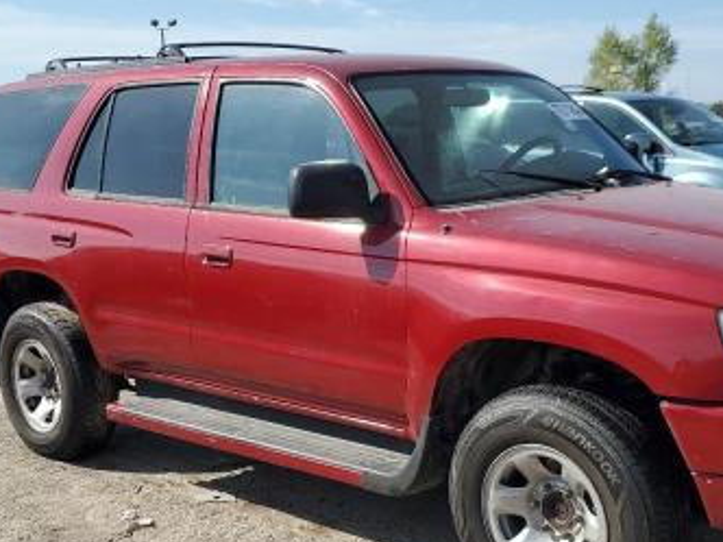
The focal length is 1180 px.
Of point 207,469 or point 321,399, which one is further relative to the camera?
point 207,469

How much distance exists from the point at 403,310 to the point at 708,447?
1191 millimetres

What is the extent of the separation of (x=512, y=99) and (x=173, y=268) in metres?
1.61

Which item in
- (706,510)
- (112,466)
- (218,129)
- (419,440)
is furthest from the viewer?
(112,466)

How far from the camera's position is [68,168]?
18.6 ft

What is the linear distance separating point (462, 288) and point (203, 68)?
1.82 metres

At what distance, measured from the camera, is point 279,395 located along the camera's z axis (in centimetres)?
472

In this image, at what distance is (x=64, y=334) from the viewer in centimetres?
562

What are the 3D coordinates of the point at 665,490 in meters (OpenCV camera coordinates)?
(0.93, 0.67, 3.56)

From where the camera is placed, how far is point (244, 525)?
195 inches

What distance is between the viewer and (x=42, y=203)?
5.72 metres

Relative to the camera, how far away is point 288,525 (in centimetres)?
493

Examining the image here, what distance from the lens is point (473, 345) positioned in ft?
13.2

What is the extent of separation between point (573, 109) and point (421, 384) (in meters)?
1.81

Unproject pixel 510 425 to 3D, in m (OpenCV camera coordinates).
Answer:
(0.48, 0.50, 3.78)

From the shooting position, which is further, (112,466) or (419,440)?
(112,466)

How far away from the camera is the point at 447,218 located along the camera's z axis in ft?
13.6

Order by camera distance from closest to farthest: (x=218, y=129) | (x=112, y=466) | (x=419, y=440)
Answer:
1. (x=419, y=440)
2. (x=218, y=129)
3. (x=112, y=466)

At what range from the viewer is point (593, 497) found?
366cm

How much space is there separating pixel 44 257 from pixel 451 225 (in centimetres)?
241

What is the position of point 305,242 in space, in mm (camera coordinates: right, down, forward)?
(-208, -105, 4466)

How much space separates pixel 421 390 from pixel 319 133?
1142mm

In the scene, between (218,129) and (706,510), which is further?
(218,129)
